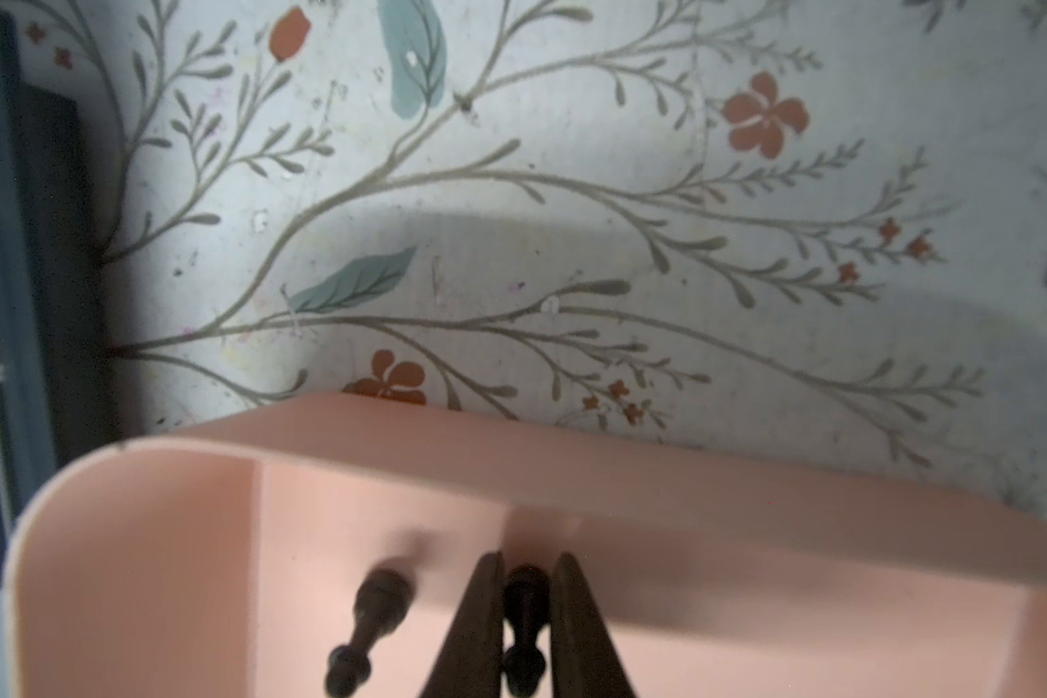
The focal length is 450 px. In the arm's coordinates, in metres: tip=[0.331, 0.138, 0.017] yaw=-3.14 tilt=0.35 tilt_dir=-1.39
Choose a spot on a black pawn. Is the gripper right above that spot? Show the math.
Black pawn: pixel (528, 579)
Going straight down, the gripper lands at: (525, 579)
Error right in the picture: about 0.001 m
Error up in the picture: about -0.001 m
Picture right, in the arm's axes = (cos(yaw), sin(yaw)) = (cos(-3.14), sin(-3.14)) = (-1.000, -0.002)
Picture up, in the arm's axes = (-sin(yaw), cos(yaw)) = (0.002, -1.000)
Move = error right * picture right + error up * picture up = 0.001 * (-1.000, -0.002) + (-0.001) * (0.002, -1.000) = (-0.001, 0.001) m
Target = tip + move = (0.331, 0.138) + (-0.001, 0.001) = (0.330, 0.139) m
Length of the move = sqrt((-0.001)^2 + 0.001^2) = 0.001 m
Lined up (within 0.02 m)? 0.001 < 0.02, so yes
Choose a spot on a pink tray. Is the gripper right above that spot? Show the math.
Pink tray: pixel (819, 602)
Going straight down, the gripper lands at: (525, 579)
Error right in the picture: about 0.063 m
Error up in the picture: about -0.006 m
Picture right, in the arm's axes = (cos(yaw), sin(yaw)) = (cos(-3.14), sin(-3.14)) = (-1.000, -0.002)
Picture up, in the arm's axes = (-sin(yaw), cos(yaw)) = (0.002, -1.000)
Move = error right * picture right + error up * picture up = 0.063 * (-1.000, -0.002) + (-0.006) * (0.002, -1.000) = (-0.063, 0.006) m
Target = tip + move = (0.331, 0.138) + (-0.063, 0.006) = (0.268, 0.144) m
Length of the move = sqrt((-0.063)^2 + 0.006^2) = 0.063 m
Lined up (within 0.02 m)? 0.063 >= 0.02, so no
